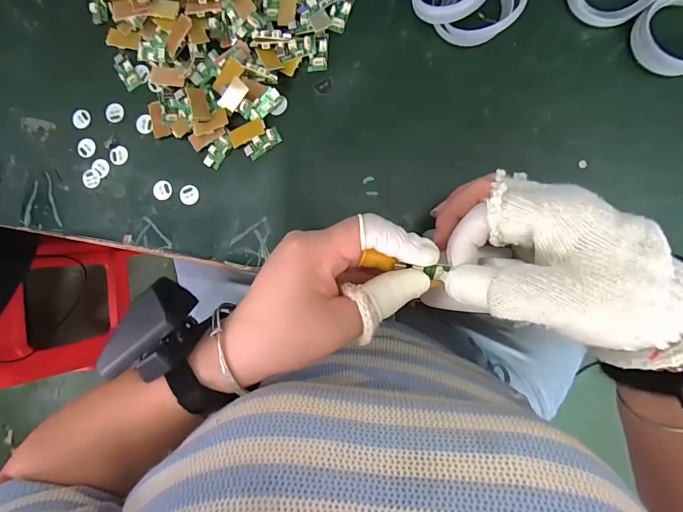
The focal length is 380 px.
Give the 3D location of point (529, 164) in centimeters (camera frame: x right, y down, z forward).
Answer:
(14.4, -7.1, 31.6)

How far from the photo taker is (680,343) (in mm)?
207

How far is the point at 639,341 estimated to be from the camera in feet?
0.683

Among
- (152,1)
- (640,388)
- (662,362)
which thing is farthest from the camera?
(152,1)

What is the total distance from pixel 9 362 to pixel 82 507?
0.641 metres

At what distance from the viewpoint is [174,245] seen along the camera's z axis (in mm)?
320

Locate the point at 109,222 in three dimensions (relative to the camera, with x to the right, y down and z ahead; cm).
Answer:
(-20.7, -3.0, 32.2)

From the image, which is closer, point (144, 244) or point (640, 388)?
point (640, 388)

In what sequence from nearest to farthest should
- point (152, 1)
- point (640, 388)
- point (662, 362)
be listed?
point (662, 362) → point (640, 388) → point (152, 1)

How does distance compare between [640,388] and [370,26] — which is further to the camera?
[370,26]

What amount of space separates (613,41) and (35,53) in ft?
1.633

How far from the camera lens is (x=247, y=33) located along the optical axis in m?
0.311

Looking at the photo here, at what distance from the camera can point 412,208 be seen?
0.321 meters

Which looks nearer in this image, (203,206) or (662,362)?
(662,362)

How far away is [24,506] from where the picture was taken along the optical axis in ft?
0.695

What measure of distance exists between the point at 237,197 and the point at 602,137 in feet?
0.943

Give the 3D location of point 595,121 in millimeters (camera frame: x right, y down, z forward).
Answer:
(191, -102, 314)

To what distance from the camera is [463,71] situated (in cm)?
31.8

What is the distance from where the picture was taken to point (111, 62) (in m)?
0.329

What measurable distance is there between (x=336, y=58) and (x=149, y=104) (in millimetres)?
167

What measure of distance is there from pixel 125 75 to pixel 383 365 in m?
0.337

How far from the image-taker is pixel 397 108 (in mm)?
320

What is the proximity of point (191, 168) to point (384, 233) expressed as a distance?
197mm
